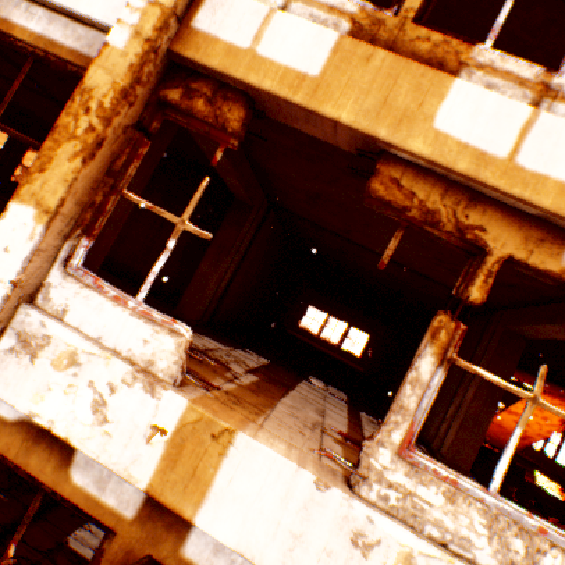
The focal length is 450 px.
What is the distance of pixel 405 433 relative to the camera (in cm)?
317

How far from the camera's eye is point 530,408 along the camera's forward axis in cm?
315

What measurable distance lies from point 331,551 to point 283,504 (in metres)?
0.42

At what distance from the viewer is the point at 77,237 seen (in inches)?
140

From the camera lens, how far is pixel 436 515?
10.1 ft

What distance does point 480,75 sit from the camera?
336 cm

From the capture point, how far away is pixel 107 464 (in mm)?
3209

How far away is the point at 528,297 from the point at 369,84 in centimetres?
433

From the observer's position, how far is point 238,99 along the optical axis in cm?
356

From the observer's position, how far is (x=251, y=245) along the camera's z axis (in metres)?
8.87

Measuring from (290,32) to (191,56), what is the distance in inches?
32.2

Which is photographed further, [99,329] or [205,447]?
[99,329]

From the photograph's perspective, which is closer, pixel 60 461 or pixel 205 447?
pixel 205 447

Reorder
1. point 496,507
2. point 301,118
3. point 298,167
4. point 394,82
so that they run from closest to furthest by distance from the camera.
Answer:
point 496,507
point 394,82
point 301,118
point 298,167

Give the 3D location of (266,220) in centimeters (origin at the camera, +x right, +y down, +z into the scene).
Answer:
(-34, -129, 900)

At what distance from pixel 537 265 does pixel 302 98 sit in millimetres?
2112

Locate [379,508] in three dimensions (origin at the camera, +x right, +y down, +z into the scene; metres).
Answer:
(0.65, 1.51, 3.10)

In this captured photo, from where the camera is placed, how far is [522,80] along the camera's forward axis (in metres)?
3.32

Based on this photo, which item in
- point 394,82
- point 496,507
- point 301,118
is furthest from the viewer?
point 301,118

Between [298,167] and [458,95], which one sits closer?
[458,95]

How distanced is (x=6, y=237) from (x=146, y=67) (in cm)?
170

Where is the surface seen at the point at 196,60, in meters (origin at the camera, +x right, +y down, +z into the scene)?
(-0.70, -1.80, 3.49)

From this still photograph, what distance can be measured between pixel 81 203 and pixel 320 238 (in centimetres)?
649
